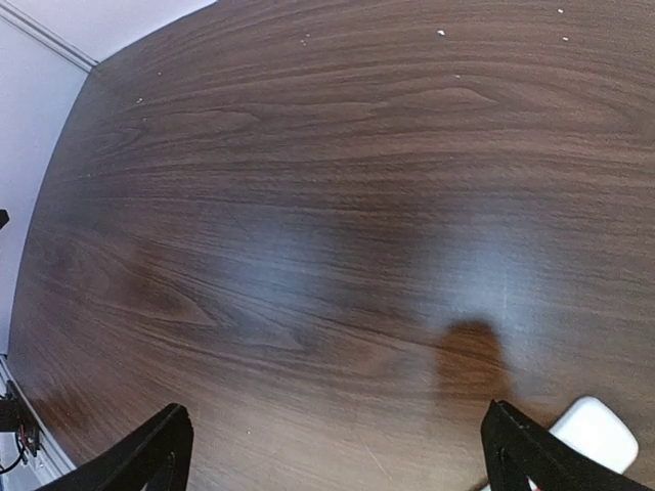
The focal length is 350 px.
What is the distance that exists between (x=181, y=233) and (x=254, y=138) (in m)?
0.11

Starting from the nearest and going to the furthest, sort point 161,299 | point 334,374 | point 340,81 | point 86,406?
point 334,374
point 340,81
point 161,299
point 86,406

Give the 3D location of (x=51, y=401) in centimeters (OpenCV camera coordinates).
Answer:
(-42.2, 23.8, 36.5)

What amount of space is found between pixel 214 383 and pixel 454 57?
0.33 meters

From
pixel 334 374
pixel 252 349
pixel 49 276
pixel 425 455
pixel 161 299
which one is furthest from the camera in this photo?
pixel 49 276

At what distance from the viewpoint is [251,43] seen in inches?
13.72

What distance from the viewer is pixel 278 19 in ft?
1.12

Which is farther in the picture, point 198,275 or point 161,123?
point 161,123

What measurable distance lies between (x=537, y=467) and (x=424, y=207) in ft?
0.59

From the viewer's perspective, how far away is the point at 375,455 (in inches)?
7.59

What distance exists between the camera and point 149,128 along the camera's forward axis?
0.39 m

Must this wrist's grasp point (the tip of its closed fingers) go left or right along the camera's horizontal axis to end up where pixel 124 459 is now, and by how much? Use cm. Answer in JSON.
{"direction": "left", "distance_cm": 4.8}

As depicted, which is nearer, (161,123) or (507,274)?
(507,274)

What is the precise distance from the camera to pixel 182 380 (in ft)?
0.88

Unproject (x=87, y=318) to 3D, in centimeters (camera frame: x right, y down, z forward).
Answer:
(-30.5, 9.4, 35.2)

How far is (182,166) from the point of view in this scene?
334 millimetres

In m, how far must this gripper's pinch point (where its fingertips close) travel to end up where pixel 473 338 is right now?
0.13

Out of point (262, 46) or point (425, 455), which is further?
point (262, 46)

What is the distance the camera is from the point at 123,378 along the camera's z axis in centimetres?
30.0

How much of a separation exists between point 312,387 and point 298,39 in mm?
324

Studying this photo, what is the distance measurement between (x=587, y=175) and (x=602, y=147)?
0.085 feet

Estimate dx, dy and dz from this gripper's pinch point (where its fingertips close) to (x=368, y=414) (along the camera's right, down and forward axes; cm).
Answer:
(2.2, 5.4, 11.0)

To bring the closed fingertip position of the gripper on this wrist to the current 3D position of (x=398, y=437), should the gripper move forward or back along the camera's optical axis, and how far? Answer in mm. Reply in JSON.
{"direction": "forward", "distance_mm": 99}

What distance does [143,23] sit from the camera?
0.51m

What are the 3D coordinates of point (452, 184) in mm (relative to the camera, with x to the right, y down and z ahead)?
(79, -39, 218)

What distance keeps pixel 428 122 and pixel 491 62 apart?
3.01 inches

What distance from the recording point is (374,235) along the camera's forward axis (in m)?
0.23
